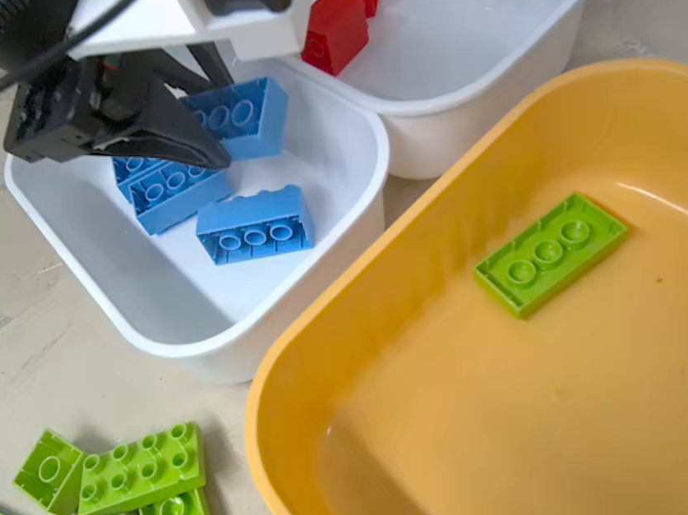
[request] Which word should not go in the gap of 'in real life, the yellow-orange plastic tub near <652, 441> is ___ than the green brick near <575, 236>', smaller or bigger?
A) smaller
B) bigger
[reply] A
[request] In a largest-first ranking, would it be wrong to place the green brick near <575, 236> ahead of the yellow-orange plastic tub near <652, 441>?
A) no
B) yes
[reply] B
